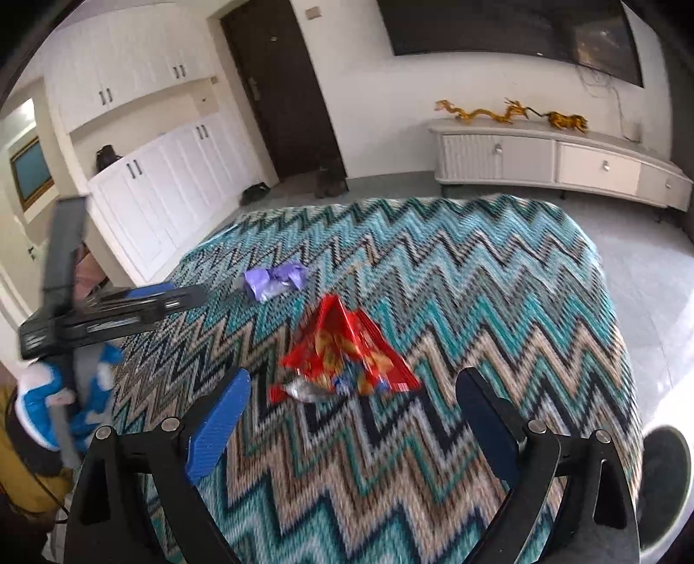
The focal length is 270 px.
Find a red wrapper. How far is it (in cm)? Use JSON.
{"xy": [338, 339], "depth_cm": 15.8}
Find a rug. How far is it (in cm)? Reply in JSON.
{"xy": [497, 284], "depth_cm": 21.0}
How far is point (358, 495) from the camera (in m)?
0.124
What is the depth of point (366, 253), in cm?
29.2
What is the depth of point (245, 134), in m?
2.029
